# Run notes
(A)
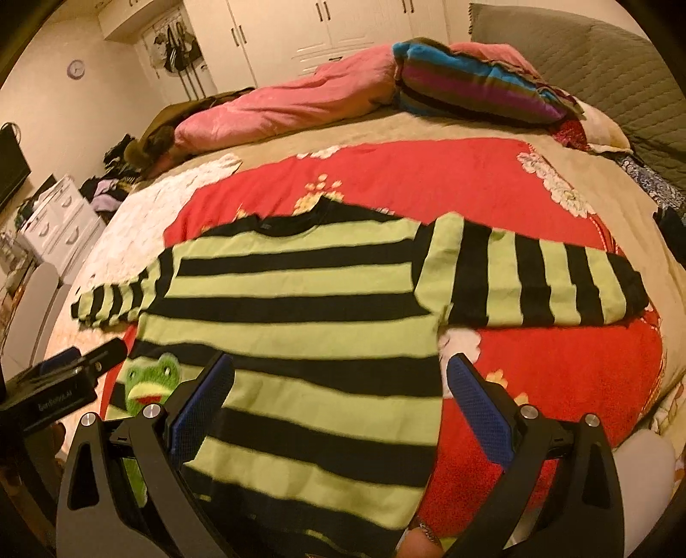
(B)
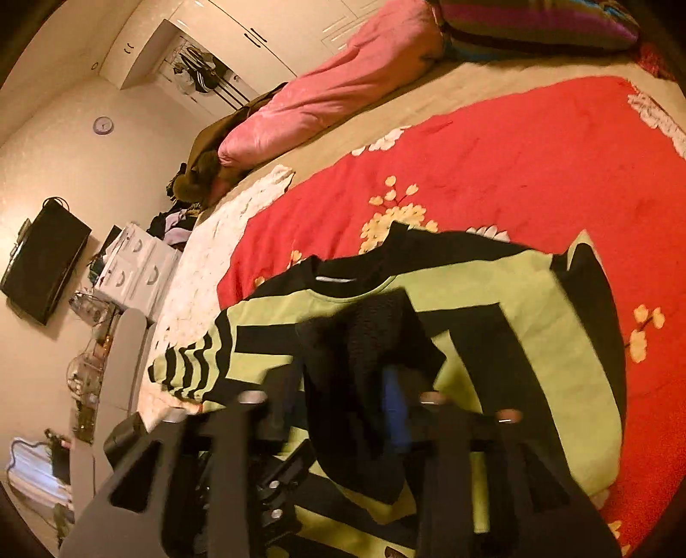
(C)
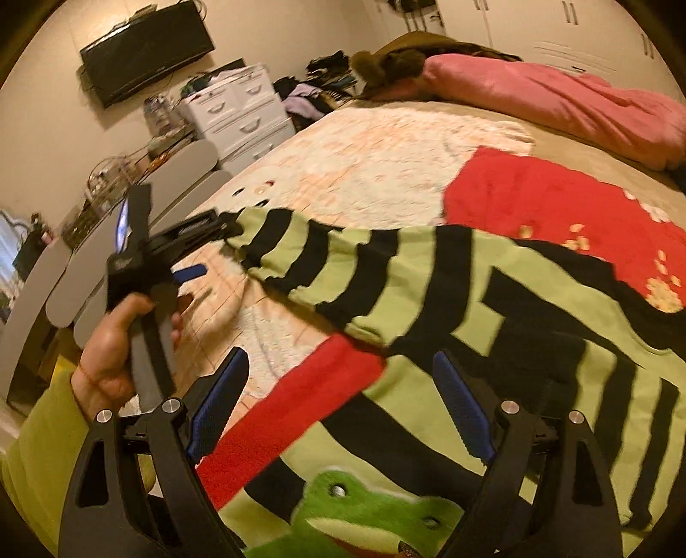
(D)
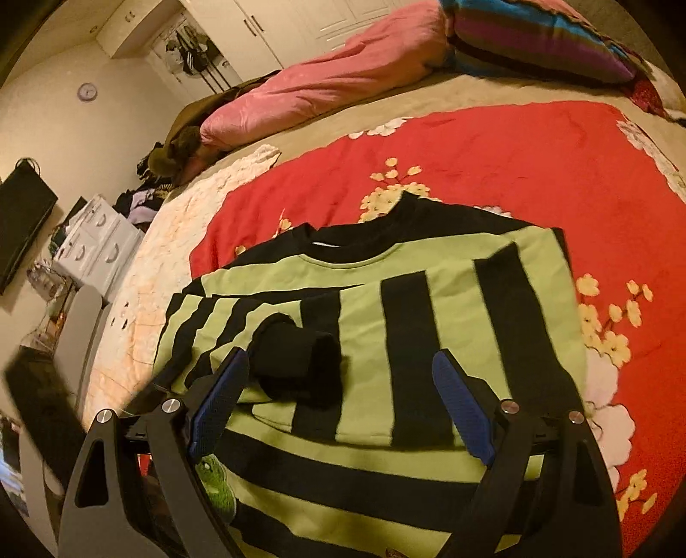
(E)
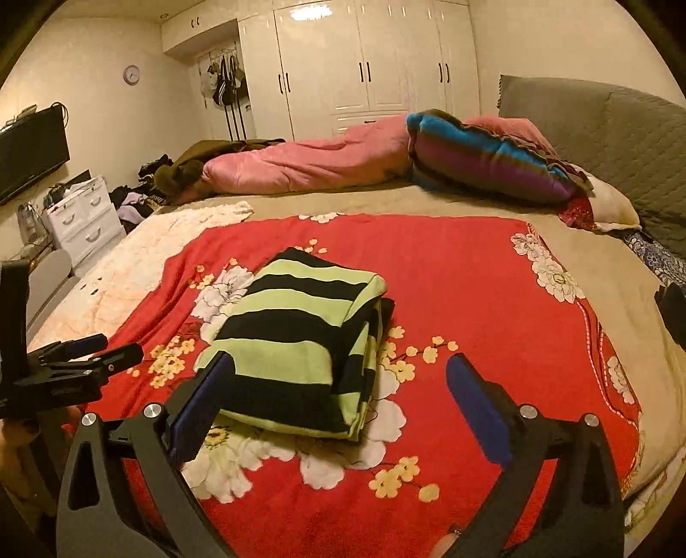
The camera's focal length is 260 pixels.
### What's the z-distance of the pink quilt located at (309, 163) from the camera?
84.7 cm

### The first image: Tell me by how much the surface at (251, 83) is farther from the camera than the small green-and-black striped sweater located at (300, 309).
159.9 cm

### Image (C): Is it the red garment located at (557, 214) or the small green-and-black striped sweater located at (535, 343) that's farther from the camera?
the red garment

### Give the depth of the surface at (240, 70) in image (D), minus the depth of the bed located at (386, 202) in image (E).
100.0 cm

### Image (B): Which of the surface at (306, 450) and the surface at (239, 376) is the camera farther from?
the surface at (239, 376)

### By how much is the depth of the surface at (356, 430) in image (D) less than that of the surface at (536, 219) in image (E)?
39.4 cm

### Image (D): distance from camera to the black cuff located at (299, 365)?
18.3 cm

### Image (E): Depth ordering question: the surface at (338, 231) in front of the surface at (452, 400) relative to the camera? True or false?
false

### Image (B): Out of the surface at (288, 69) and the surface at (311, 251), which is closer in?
the surface at (311, 251)

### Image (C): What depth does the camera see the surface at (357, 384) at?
20.0 cm

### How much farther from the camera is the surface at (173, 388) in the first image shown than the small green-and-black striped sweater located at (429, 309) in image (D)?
5.6 cm

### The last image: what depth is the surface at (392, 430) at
22.5 cm

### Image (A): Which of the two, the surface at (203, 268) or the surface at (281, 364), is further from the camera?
the surface at (203, 268)

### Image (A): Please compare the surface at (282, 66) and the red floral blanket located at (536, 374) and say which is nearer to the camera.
the red floral blanket located at (536, 374)

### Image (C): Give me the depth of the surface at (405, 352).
19.1 cm

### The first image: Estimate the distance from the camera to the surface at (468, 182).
40.8 cm

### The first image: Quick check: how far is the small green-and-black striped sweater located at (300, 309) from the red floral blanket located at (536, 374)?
27.6 cm

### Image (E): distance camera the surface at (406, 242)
51.2 cm

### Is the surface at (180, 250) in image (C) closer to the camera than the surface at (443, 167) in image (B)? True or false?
true

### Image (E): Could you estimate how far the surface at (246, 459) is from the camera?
21.0 cm

